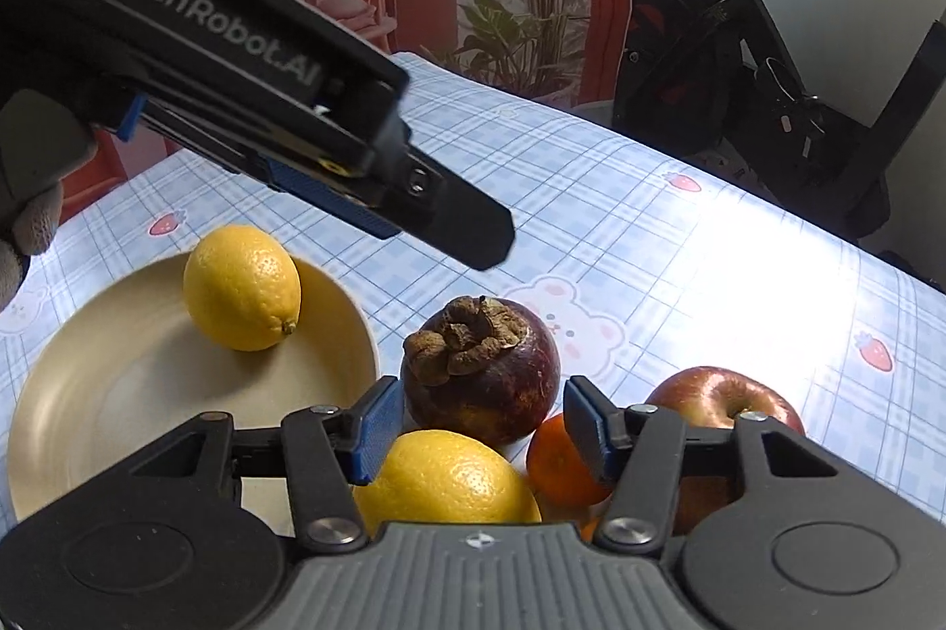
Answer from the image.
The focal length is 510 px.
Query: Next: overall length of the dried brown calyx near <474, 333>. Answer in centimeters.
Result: 3.9cm
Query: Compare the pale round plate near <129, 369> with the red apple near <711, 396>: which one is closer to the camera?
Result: the red apple
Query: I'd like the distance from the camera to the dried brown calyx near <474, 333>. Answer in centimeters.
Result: 16.8cm
